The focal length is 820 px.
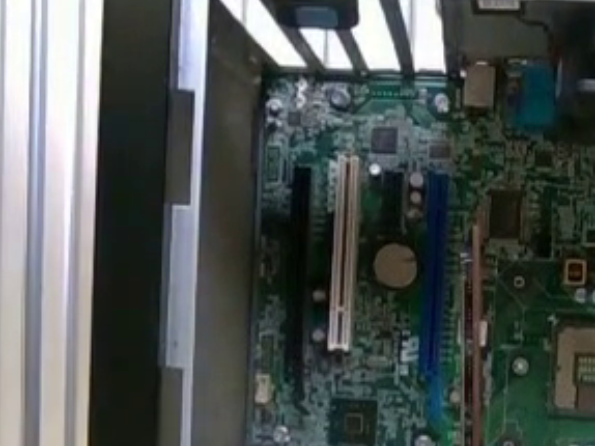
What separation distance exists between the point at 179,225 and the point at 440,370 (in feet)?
0.572

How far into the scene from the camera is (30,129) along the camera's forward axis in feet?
1.383

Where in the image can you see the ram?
(471, 413)

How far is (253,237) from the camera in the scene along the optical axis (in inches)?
15.09

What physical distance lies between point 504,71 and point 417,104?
1.67 inches

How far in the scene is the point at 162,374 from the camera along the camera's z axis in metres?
0.230

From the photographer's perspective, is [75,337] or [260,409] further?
[75,337]

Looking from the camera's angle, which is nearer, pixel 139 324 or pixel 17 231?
pixel 139 324

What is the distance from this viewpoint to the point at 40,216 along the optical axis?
1.372 ft

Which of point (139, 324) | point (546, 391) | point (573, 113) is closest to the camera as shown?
point (139, 324)

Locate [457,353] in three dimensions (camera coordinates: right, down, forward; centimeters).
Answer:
(7.2, 5.9, 36.2)

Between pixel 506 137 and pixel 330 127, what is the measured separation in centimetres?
7.9

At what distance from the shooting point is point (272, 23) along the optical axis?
0.308 metres

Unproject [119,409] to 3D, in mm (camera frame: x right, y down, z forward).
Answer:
(-48, 51, 228)

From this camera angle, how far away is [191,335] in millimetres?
231

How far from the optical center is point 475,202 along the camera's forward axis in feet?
1.197

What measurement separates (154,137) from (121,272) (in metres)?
0.037

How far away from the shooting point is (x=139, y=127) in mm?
230
